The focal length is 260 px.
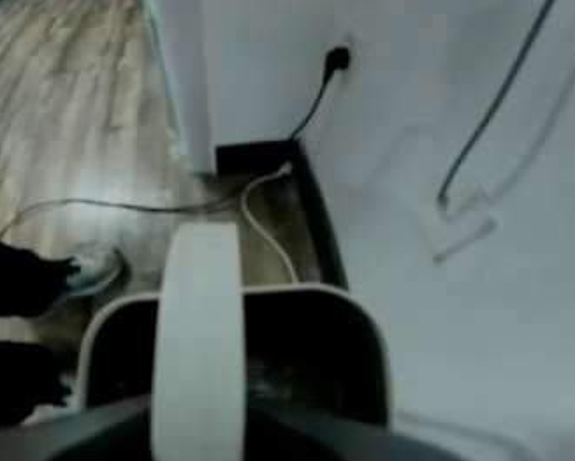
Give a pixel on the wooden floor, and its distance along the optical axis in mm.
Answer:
(72, 117), 701 mm

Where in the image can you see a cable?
[139,208]

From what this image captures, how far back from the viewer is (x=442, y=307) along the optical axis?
291 mm

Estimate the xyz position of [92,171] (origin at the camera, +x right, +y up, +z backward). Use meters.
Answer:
(-0.536, 0.187, -0.613)

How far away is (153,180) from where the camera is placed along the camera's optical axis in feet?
2.078

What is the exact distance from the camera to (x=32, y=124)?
66.3cm

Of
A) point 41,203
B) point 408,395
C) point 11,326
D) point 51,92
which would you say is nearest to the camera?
point 408,395

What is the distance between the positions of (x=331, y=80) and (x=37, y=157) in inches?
34.51

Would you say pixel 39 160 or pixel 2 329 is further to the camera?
pixel 39 160

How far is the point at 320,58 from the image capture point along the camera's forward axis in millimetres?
466

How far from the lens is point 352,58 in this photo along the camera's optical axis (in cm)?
39.5

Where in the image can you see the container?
(324, 354)

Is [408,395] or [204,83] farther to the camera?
[204,83]

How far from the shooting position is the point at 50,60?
2.845 feet

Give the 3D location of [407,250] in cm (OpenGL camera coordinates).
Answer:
(15.4, -2.3, -35.0)

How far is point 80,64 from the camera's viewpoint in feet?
2.808

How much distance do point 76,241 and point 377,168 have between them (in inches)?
25.92

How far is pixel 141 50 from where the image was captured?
3.053 ft

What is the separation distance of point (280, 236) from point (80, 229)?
50.6 cm

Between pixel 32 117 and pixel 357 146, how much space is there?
1125 mm

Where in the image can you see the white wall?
(473, 27)
